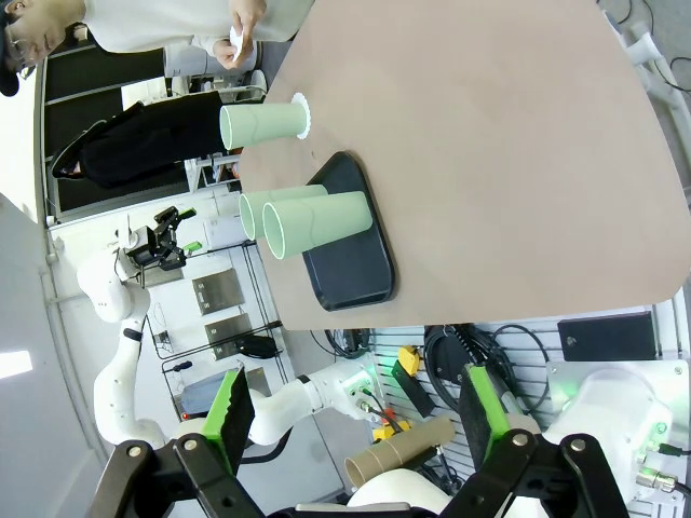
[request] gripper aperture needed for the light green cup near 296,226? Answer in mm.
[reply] About 69 millimetres
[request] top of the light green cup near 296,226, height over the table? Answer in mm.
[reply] About 159 millimetres
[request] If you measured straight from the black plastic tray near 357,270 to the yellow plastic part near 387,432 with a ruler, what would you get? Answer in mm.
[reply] About 518 millimetres
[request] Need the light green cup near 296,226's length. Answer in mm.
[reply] About 169 millimetres
